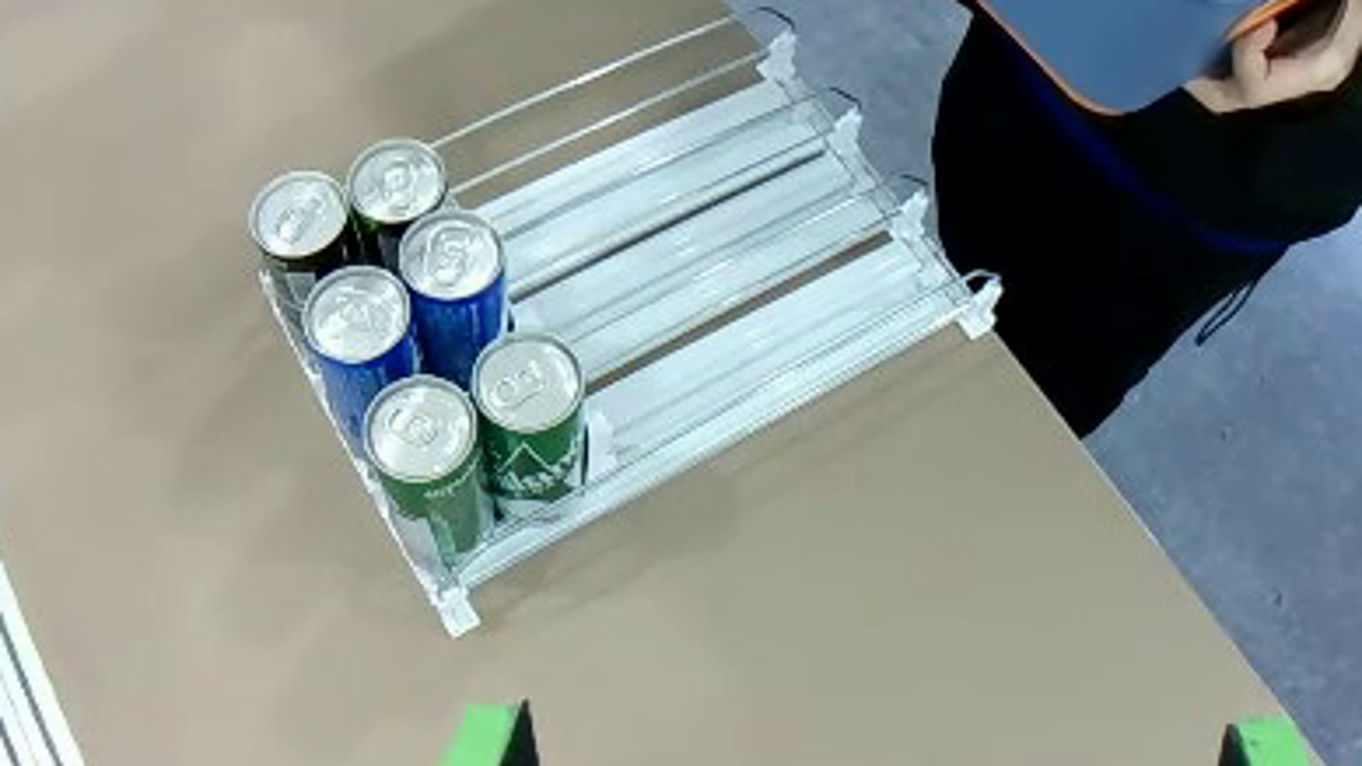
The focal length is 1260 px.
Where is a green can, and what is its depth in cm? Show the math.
Pixel: (526, 379)
Endpoints: (481, 424), (582, 424)
Size in pixels = 582 - 481 = 101 px
Actual size ~ 4.7 cm
Distance = focal length * actual size / size in pixels = 1260 * 4.7 / 101 = 58.6 cm
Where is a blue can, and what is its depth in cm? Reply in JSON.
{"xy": [355, 309], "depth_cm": 56.1}
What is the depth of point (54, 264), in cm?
68.5
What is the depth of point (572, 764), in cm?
62.7
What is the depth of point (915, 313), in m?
0.78
